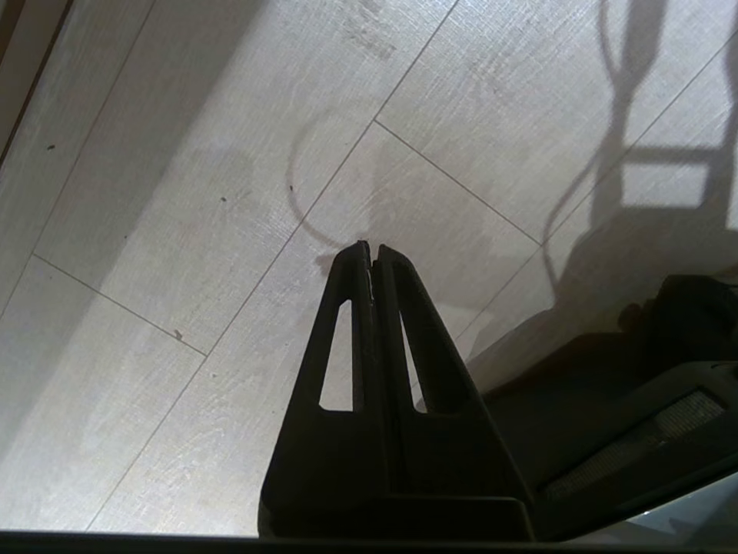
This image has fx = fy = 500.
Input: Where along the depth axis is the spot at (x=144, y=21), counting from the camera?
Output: 38.6 cm
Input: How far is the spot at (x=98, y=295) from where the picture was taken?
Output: 47.4 cm
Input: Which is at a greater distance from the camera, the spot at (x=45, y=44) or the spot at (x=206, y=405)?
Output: the spot at (x=206, y=405)
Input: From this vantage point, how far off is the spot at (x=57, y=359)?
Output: 50.0 cm
